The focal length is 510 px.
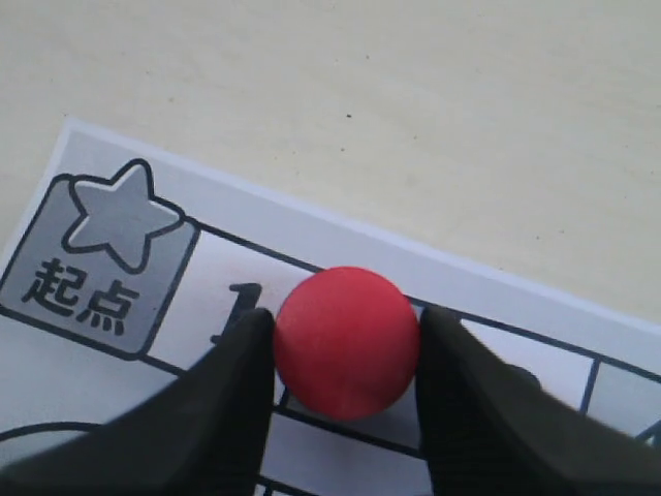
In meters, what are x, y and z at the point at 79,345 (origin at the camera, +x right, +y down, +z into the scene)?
(-0.080, 0.037, 0.163)

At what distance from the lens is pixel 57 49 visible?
0.19 m

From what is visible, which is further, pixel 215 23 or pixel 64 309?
pixel 215 23

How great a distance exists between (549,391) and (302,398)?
3.87 inches

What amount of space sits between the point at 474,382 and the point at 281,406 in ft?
0.31

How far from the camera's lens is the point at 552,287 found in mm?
174

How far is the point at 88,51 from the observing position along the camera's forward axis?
0.611ft

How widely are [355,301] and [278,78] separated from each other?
108 mm

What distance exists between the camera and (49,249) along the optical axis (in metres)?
0.17

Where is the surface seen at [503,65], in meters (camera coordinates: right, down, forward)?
(0.066, -0.061, 0.193)

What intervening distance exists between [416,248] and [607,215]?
2.73 inches

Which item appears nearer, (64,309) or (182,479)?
(182,479)

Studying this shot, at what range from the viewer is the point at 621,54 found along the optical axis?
0.20m

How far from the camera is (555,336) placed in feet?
0.56

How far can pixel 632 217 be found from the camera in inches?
7.15

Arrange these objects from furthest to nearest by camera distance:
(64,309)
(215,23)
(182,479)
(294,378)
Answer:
(215,23), (64,309), (294,378), (182,479)

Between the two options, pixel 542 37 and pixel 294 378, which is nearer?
pixel 294 378

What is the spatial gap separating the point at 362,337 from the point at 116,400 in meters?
0.10

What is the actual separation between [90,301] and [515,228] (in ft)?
0.48

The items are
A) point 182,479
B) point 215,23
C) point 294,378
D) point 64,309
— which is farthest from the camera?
point 215,23

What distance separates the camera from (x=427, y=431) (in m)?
0.11

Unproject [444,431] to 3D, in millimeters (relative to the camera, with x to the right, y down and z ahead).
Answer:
(21, 37, 93)

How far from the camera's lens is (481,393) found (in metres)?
0.08
